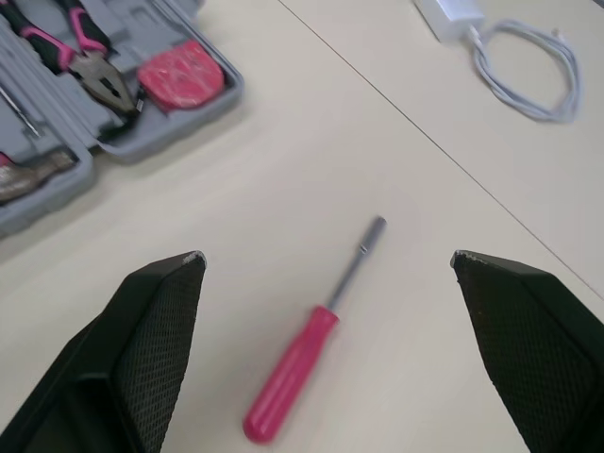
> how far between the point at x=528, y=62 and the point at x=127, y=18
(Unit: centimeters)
Best guess: 41.4 cm.
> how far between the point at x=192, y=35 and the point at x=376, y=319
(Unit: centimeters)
Best guess: 26.3 cm.
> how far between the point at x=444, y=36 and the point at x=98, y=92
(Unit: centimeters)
Best guess: 33.6 cm.
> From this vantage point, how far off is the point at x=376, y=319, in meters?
I'd estimate 0.251 m.
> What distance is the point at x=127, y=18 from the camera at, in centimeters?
29.9 cm, roughly.
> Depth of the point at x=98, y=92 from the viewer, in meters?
Approximately 0.260 m.
